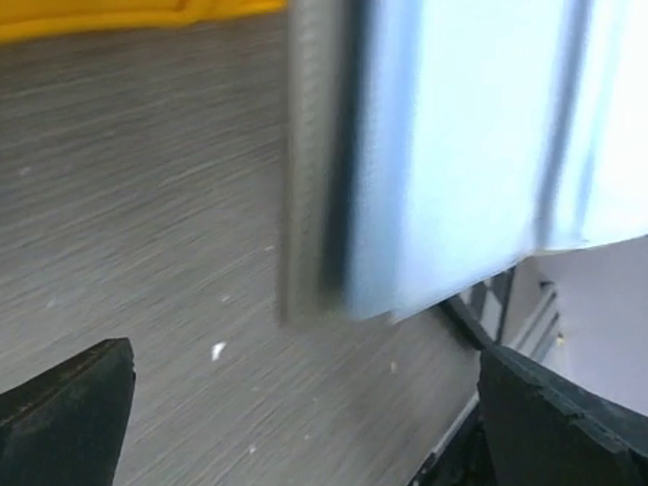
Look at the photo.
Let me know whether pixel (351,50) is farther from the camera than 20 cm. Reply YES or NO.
NO
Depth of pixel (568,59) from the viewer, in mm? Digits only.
149
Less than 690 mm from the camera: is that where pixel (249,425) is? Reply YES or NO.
YES
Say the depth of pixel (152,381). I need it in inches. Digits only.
11.4
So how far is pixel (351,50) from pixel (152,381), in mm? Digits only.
216
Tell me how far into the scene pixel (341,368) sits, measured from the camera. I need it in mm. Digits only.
416
